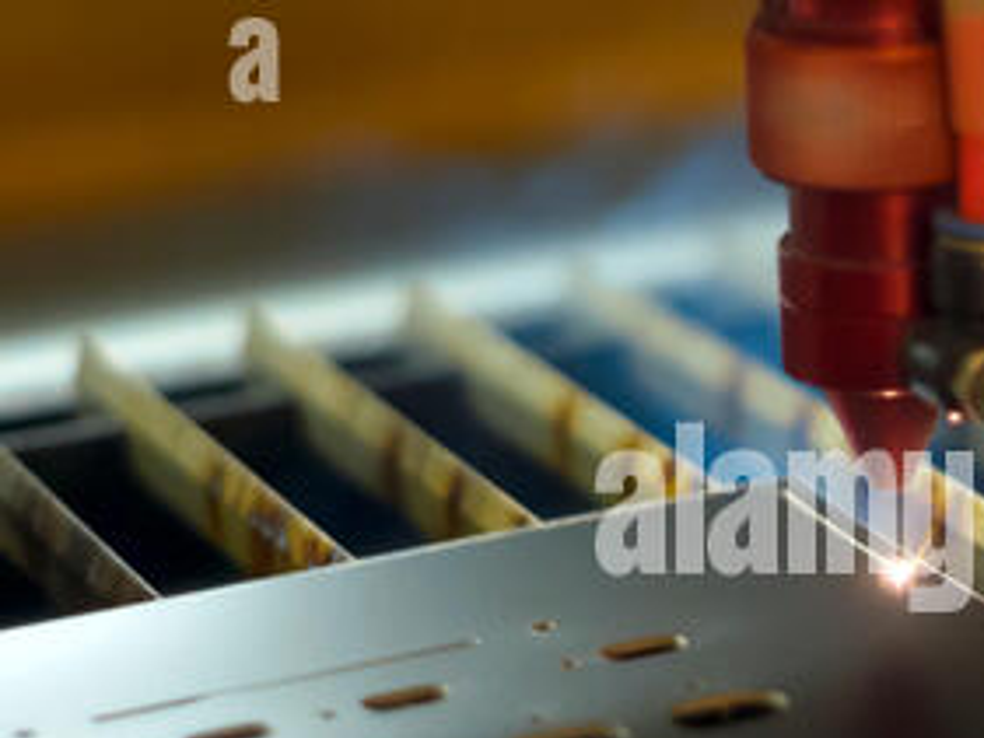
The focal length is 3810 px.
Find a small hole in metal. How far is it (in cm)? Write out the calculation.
Pixel: (730, 708)
Endpoints: (674, 715), (789, 701)
Size in the image = sqrt((789 - 674)**2 + (715 - 701)**2) = 116 px
Actual size ~ 1.4 cm
Depth = focal length * actual size / size in the image = 3810 * 1.4 / 116 = 46.0 cm
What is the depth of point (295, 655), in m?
0.48
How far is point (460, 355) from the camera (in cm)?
62.4
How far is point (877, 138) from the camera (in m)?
0.45
